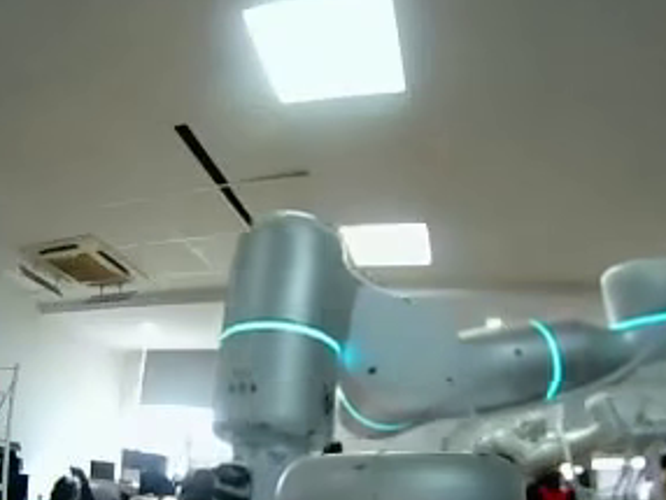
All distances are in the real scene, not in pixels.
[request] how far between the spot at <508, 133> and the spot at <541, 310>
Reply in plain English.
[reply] Roughly 2.26 m in a straight line.
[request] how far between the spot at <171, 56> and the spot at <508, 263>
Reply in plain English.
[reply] Roughly 2.82 m in a straight line.
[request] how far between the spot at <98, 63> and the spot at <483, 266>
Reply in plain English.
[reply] Roughly 3.02 m in a straight line.
